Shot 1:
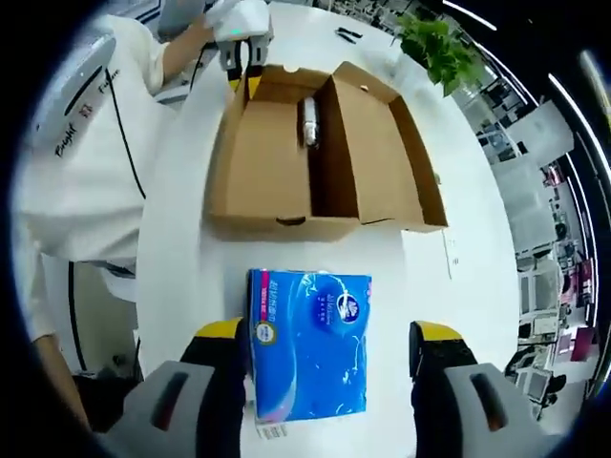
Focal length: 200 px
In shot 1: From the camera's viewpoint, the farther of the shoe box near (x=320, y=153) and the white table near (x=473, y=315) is the white table.
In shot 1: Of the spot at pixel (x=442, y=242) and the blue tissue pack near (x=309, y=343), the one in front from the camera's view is the blue tissue pack near (x=309, y=343).
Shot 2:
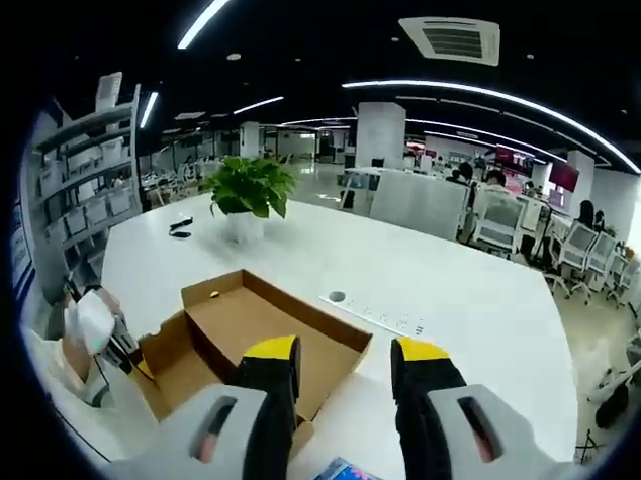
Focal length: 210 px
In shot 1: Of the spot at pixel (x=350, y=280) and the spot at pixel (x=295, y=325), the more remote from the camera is the spot at pixel (x=350, y=280).
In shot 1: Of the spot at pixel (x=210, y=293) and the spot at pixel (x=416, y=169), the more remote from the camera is the spot at pixel (x=416, y=169).
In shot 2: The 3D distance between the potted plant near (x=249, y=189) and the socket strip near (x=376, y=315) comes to 55 cm.
